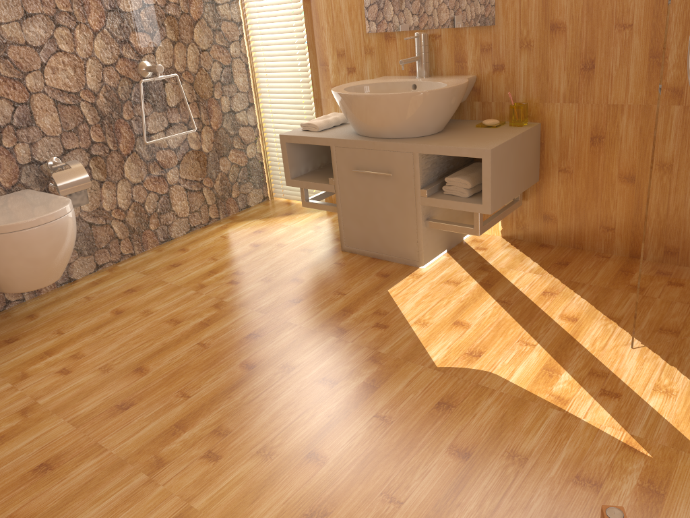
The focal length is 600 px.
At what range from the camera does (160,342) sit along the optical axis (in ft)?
7.62

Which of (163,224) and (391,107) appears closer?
(391,107)

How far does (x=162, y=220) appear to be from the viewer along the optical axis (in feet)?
10.8

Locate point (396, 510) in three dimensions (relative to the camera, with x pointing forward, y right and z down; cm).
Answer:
(145, 13, 61)

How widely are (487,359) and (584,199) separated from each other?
1.06 meters

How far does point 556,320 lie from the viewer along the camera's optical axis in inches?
86.1

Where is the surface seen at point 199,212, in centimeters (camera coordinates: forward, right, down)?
(347, -84, -27)

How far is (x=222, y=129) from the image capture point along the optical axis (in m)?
3.49

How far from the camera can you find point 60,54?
2702mm

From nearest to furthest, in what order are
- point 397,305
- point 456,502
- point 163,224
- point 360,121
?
point 456,502, point 397,305, point 360,121, point 163,224

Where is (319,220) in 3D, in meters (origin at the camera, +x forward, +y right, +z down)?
(3.46, -0.15, -0.22)

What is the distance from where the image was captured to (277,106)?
360 cm

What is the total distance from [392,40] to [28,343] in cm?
214

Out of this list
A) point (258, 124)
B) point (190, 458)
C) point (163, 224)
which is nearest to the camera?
point (190, 458)

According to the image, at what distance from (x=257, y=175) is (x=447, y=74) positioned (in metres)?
1.44

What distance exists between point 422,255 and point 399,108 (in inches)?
25.6

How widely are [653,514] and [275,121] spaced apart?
2921 mm

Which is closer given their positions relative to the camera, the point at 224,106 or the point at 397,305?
the point at 397,305

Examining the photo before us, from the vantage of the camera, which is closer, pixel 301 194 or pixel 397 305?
pixel 397 305

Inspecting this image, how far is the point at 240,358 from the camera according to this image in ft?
7.08

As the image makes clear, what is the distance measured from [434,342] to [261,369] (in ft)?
2.03

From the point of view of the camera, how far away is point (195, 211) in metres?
3.44

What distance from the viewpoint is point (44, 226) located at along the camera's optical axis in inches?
89.4
